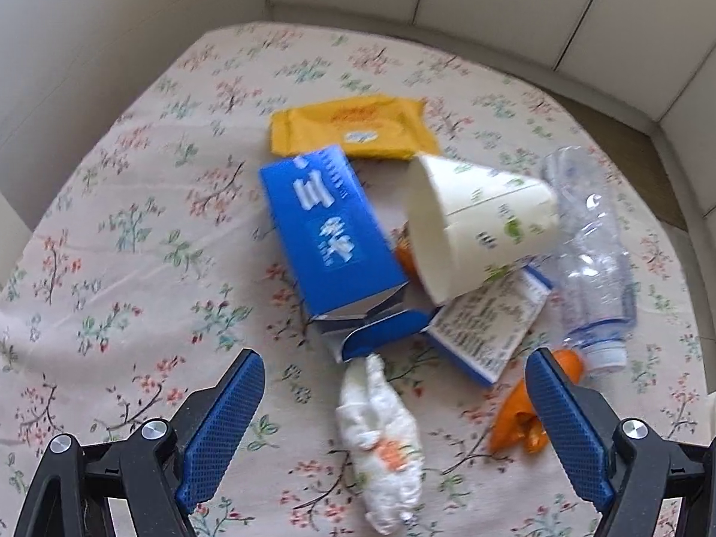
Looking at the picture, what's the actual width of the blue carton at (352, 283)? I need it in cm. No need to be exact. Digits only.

5

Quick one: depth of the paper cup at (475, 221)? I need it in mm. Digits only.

190

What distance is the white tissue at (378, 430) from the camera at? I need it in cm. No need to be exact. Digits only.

17

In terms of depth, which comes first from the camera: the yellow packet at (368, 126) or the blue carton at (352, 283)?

blue carton

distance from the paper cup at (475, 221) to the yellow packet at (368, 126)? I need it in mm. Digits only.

139

